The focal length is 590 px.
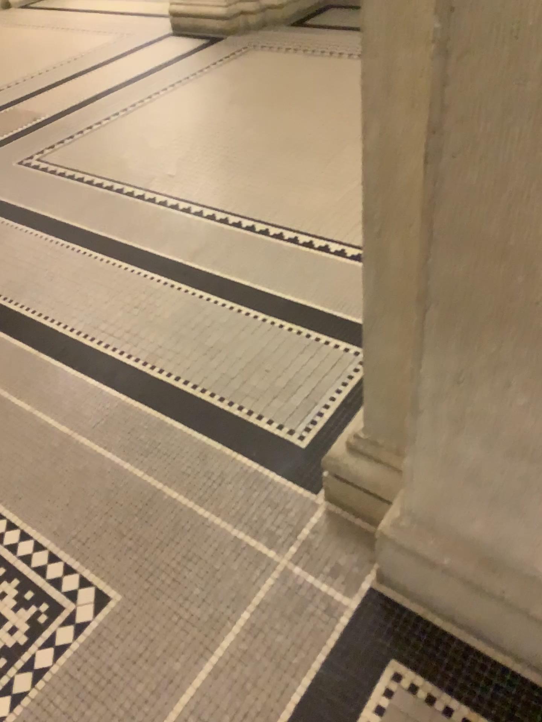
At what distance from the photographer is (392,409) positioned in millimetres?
1354

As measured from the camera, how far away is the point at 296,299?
2316 mm

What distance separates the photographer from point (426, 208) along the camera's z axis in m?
0.77

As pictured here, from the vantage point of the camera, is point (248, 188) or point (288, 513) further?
point (248, 188)

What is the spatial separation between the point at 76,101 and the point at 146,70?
2.51 feet

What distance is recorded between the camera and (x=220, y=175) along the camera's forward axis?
3.22 meters

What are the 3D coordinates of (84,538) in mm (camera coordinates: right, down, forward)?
(-506, 508, 1621)

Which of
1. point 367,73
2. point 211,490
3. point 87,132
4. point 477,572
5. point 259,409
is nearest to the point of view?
point 367,73

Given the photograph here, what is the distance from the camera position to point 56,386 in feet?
6.91

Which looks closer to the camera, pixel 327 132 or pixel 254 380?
pixel 254 380

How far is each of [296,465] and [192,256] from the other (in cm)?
127

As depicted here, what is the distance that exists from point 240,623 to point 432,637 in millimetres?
441

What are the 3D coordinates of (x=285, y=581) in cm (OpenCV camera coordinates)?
(4, 57, 147)

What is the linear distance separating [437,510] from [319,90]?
11.8 ft

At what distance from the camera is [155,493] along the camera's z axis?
1712 millimetres

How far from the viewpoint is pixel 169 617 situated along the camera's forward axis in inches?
56.4

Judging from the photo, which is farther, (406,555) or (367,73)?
(406,555)

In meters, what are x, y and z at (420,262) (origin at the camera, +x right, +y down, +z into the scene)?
(0.21, -0.13, 0.83)

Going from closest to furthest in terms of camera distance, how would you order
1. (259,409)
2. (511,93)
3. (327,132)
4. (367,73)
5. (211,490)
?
(511,93)
(367,73)
(211,490)
(259,409)
(327,132)

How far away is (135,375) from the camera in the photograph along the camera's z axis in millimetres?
2100

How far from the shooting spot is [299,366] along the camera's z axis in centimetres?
202

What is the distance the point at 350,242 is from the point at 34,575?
1.76 metres

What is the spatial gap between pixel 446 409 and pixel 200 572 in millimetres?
843
